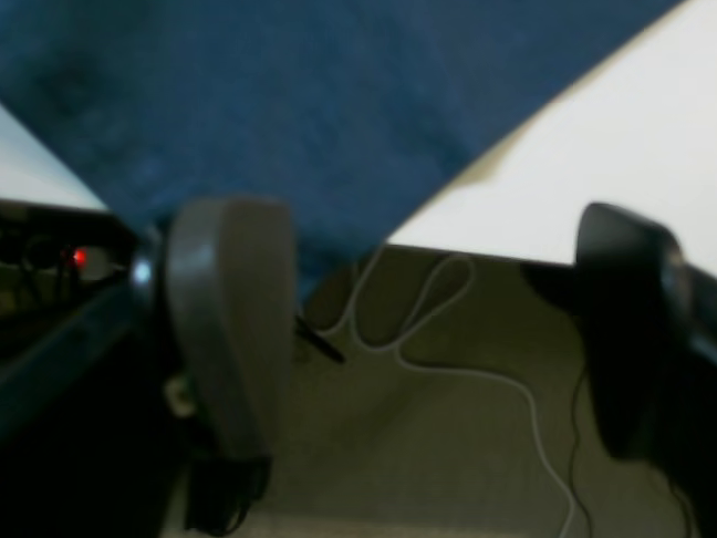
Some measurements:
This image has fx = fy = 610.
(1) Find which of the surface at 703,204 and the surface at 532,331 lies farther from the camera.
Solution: surface at 532,331
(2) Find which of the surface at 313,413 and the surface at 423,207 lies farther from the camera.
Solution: surface at 313,413
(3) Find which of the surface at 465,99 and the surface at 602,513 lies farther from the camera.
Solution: surface at 602,513
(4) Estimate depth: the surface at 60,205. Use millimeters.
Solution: 171
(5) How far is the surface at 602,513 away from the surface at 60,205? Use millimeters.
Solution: 964
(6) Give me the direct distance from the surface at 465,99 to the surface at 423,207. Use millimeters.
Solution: 30
